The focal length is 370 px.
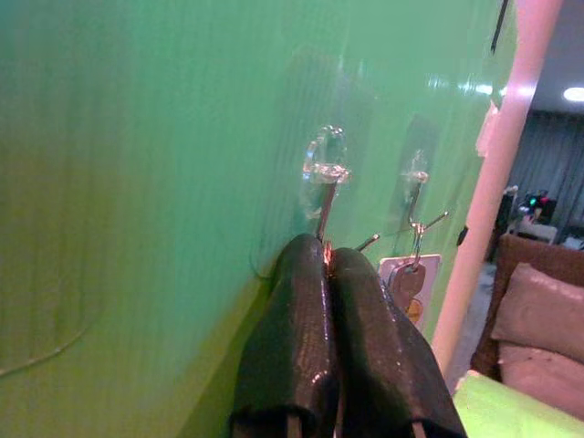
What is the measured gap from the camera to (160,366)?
8.1 cm

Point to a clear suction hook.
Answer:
(326, 169)

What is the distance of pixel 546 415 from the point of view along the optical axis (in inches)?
31.58

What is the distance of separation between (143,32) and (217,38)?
0.015m

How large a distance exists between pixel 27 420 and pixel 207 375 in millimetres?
38

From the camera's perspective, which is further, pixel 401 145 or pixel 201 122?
pixel 401 145

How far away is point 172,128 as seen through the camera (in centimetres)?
7.0

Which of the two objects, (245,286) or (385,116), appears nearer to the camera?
(245,286)

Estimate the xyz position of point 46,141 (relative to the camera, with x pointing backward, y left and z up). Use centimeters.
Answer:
(-5.5, 3.7, 1.1)

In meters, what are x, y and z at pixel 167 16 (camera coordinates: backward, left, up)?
(-0.064, 0.022, 0.034)

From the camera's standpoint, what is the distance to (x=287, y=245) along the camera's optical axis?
0.104 meters

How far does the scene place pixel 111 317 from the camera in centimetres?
7.0

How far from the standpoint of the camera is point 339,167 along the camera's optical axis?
0.387 feet

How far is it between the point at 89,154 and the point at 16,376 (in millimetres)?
38

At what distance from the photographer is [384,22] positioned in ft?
0.382

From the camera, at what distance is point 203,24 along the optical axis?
69 millimetres

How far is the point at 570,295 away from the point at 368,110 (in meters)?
1.142

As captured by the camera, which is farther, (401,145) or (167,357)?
(401,145)
